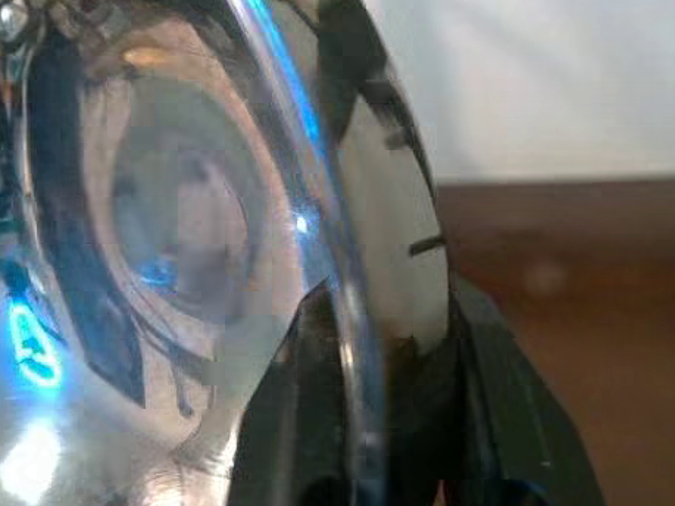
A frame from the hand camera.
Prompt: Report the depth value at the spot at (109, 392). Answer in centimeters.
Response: 15 cm

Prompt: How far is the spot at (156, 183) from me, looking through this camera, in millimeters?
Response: 130 mm

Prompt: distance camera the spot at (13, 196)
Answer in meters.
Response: 0.16 m

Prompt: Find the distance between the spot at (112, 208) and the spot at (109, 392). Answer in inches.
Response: 2 in

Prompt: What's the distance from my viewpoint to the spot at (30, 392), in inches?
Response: 7 in

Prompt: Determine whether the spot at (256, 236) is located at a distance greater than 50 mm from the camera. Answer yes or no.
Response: yes

